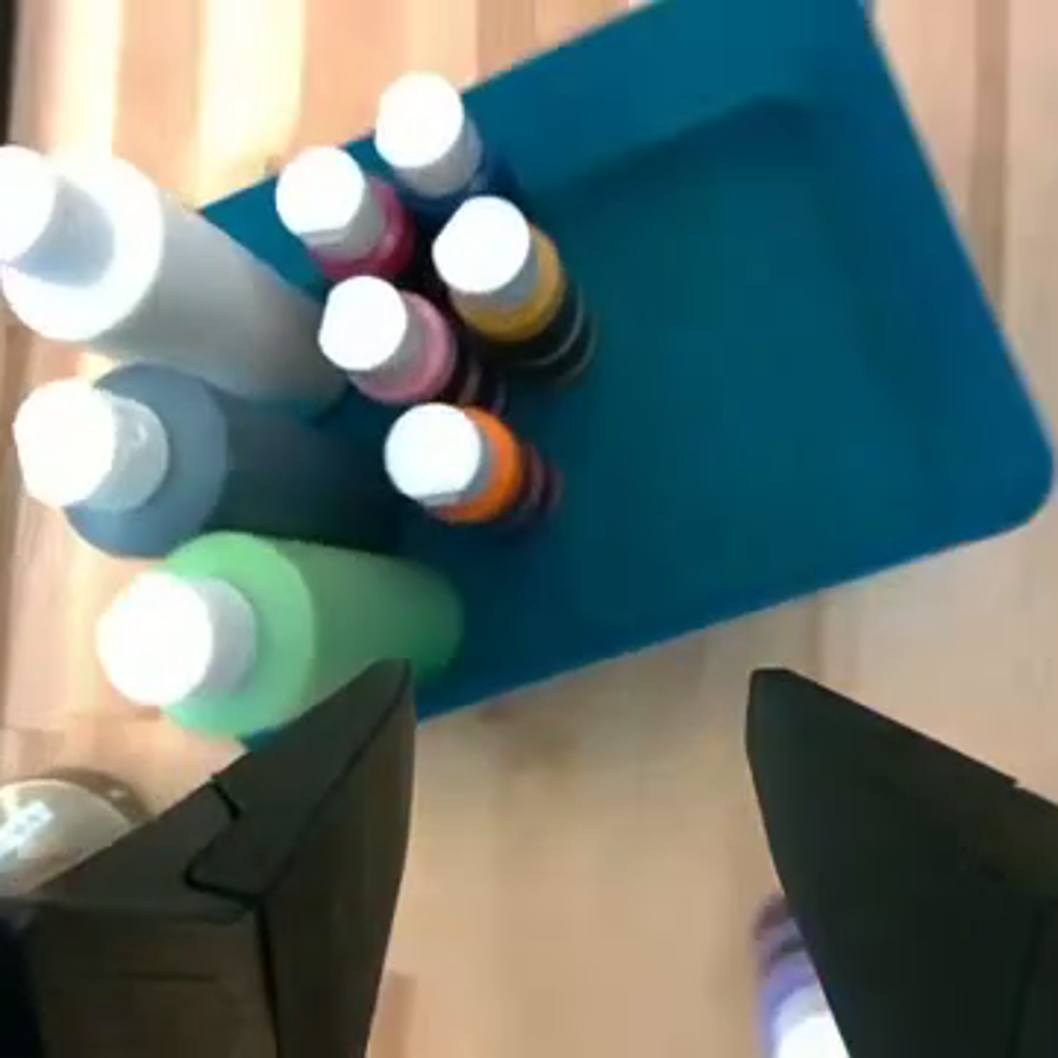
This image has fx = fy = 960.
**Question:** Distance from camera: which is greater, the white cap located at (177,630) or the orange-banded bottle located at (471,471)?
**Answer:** The orange-banded bottle.

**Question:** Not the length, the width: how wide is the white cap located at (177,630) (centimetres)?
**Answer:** ~3.2 centimetres.

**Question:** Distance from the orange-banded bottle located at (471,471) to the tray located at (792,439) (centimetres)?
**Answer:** ~13.6 centimetres.

